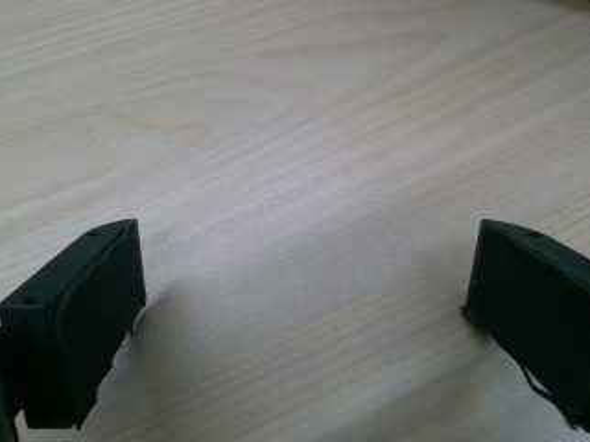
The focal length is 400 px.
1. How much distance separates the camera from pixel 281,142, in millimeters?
129 mm.
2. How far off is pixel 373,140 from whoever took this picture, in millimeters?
130 mm.
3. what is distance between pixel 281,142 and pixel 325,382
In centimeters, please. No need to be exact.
7 cm.
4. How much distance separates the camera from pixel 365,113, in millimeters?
135 mm.
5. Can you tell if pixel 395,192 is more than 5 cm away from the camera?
Yes.
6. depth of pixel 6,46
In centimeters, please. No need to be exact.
15 cm.
